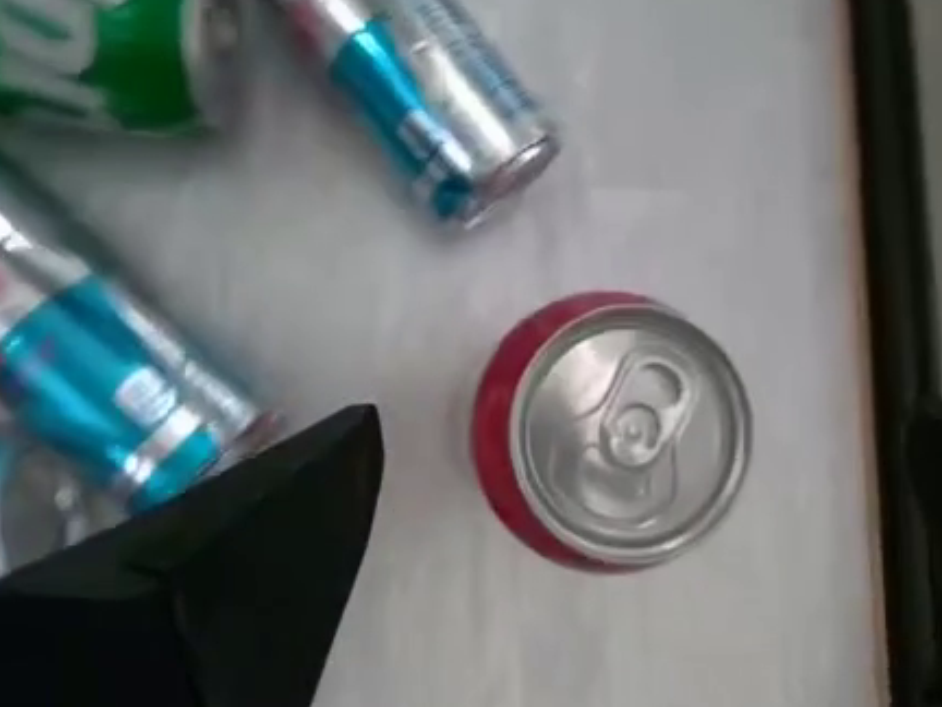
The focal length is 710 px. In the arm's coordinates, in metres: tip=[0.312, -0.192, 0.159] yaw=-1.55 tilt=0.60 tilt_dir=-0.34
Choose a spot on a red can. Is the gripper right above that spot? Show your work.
Red can: pixel (609, 413)
Where the gripper would land: (566, 454)
Offset right in the image ≈ 0.010 m
Offset up in the image ≈ 0.009 m
Image right, in the arm's axes = (cos(yaw), sin(yaw)) = (cos(-1.55), sin(-1.55)) = (0.021, -1.000)
Image up, in the arm's axes = (-sin(yaw), cos(yaw)) = (1.000, 0.021)
Move = offset right × image right + offset up × image up = 0.010 × (0.021, -1.000) + 0.009 × (1.000, 0.021) = (0.009, -0.010) m
Goal = tip + move = (0.312, -0.192) + (0.009, -0.010) = (0.321, -0.202) m
Distance to move = √(0.009² + (-0.010)²) = 0.013 m
Lined up (within 0.02 m)? 0.013 < 0.02, so yes
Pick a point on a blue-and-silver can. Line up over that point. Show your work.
Blue-and-silver can: pixel (397, 44)
Where the gripper would land: (566, 454)
Offset right in the image ≈ -0.041 m
Offset up in the image ≈ 0.129 m
Image right, in the arm's axes = (cos(yaw), sin(yaw)) = (cos(-1.55), sin(-1.55)) = (0.021, -1.000)
Image up, in the arm's axes = (-sin(yaw), cos(yaw)) = (1.000, 0.021)
Move = offset right × image right + offset up × image up = -0.041 × (0.021, -1.000) + 0.129 × (1.000, 0.021) = (0.128, 0.044) m
Goal = tip + move = (0.312, -0.192) + (0.128, 0.044) = (0.440, -0.148) m
Distance to move = √(0.128² + 0.044²) = 0.135 m
Already lined up (within 0.02 m)? 0.135 ≥ 0.02, so no
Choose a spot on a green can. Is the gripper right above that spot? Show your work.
Green can: pixel (73, 29)
Where the gripper would land: (566, 454)
Offset right in the image ≈ -0.127 m
Offset up in the image ≈ 0.113 m
Image right, in the arm's axes = (cos(yaw), sin(yaw)) = (cos(-1.55), sin(-1.55)) = (0.021, -1.000)
Image up, in the arm's axes = (-sin(yaw), cos(yaw)) = (1.000, 0.021)
Move = offset right × image right + offset up × image up = -0.127 × (0.021, -1.000) + 0.113 × (1.000, 0.021) = (0.110, 0.129) m
Goal = tip + move = (0.312, -0.192) + (0.110, 0.129) = (0.422, -0.063) m
Distance to move = √(0.110² + 0.129²) = 0.170 m
Lined up (within 0.02 m)? 0.170 ≥ 0.02, so no
